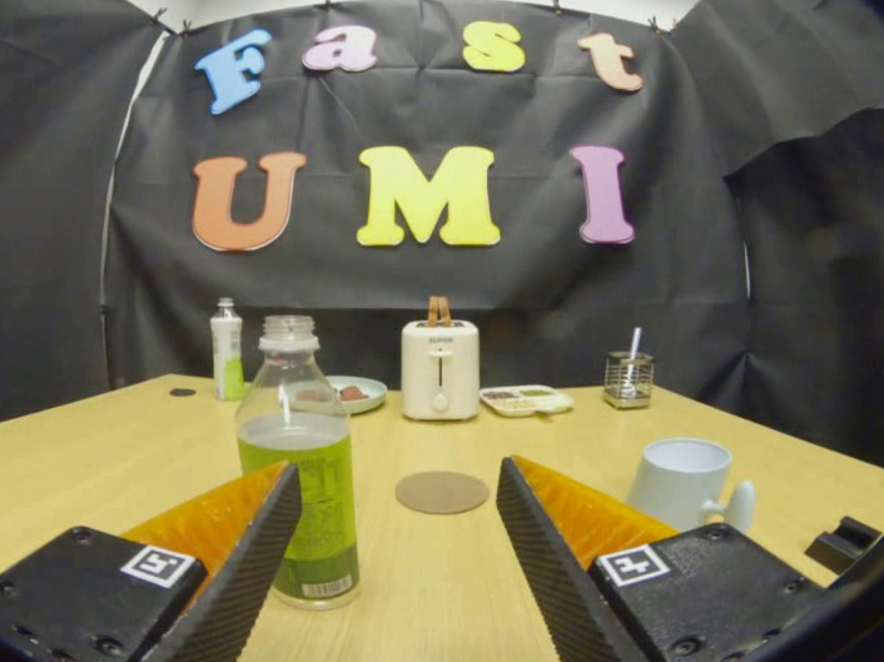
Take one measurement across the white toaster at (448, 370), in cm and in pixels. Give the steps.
True span ≈ 11.8 cm
Edges: (402, 370), (478, 370)
Span in pixels = 478 − 402 = 76 px
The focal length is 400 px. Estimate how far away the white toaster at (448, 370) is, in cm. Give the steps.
Distance from the camera = focal length × true span / span in pixels = 400 × 11.8 / 76 = 62.1 cm
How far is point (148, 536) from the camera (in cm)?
7.5
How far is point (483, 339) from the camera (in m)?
0.923
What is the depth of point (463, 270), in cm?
92.7
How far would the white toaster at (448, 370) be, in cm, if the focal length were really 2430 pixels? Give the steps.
Distance from the camera = focal length × true span / span in pixels = 2430 × 11.8 / 76 = 377.3 cm
